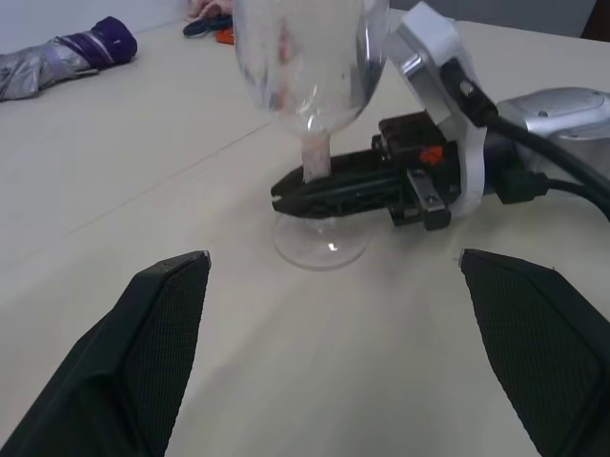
(1) Depth to the point at <412, 39>, please. (in centimeters) Digits only.
Solution: 16.2
(2) Which of the point at <279, 357> and the point at <244, 182> is at the front, depth-wise?
Solution: point at <279, 357>
(3) depth from camera for the point at <418, 424>
(in centimeters) Digits only.
Solution: 16.7
(4) Which is more close to camera, the point at <126, 205> or the point at <452, 251>?
Solution: point at <452, 251>
(5) I want to know how far the point at <343, 297> is from the camera. (in centimeters) Digits only.
Solution: 22.3
